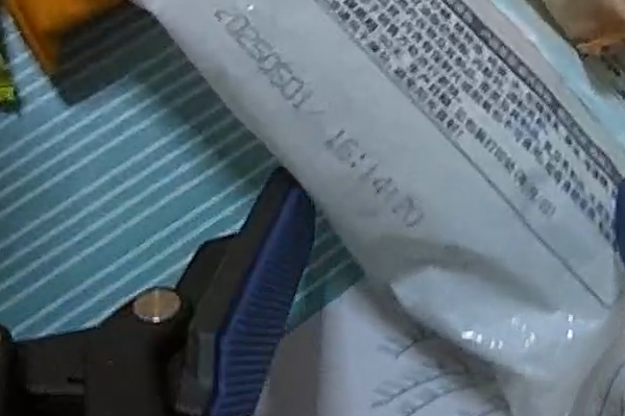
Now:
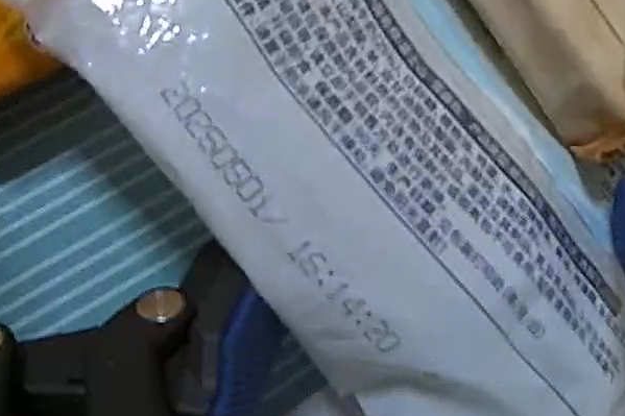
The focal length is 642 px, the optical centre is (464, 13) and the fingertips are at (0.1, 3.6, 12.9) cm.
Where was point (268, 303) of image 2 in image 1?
[306, 192]
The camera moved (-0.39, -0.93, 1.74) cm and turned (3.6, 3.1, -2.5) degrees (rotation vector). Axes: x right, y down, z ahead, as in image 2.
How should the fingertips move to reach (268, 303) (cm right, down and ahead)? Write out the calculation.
In image 1: (306, 192)
Lens distortion: too large to triangulate
Depth ~ 8.6 cm
Right of the camera ~ -2.9 cm
Down from the camera ~ 4.3 cm
Offset = (right, down, depth) - fingertips = (-2.9, 4.3, 8.6) - (0.1, 3.6, 12.9) = (-3.0, 0.7, -4.3) cm
Would closing now pinch that exact spot? maybe
